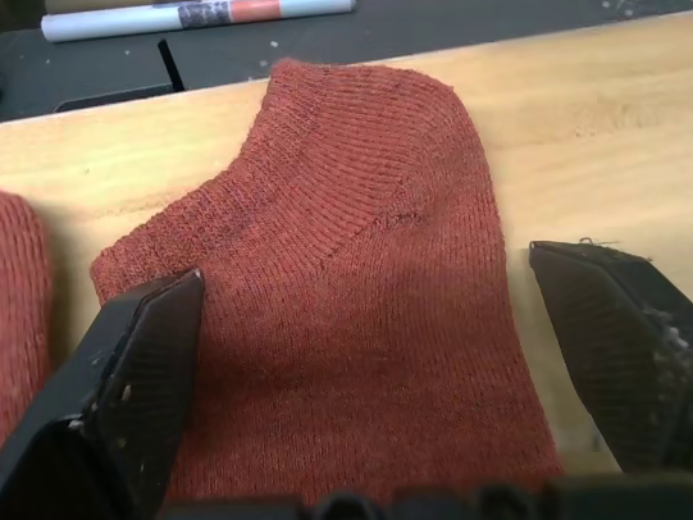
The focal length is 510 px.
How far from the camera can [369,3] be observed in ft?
3.022

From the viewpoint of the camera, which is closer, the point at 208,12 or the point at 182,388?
the point at 182,388

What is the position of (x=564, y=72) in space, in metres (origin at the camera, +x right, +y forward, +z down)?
(0.054, 0.123, -0.046)

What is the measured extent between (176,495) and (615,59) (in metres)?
0.140

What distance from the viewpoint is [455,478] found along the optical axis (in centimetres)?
9.3

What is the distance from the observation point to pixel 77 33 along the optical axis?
2.923ft

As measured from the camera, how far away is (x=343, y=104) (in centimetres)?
11.5

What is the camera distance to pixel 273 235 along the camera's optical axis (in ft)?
0.363

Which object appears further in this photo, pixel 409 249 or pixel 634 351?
pixel 409 249

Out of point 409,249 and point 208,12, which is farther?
point 208,12

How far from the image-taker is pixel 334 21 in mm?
909

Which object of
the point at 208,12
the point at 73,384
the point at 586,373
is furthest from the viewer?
the point at 208,12

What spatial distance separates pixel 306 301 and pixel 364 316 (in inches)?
0.45

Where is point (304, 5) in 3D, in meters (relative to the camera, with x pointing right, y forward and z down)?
(-0.074, 0.888, -0.457)

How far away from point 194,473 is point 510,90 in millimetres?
108

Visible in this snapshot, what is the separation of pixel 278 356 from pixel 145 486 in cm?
3.3

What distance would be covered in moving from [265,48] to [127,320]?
913 mm

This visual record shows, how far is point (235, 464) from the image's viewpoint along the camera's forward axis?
3.76 inches

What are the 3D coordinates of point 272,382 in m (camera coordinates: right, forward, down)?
(-0.014, 0.098, 0.024)

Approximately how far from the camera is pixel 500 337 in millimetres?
102

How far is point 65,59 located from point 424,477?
1034 mm

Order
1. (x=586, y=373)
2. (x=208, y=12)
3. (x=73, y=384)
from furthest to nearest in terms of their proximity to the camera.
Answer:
(x=208, y=12)
(x=586, y=373)
(x=73, y=384)

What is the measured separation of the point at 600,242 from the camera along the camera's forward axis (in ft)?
0.357
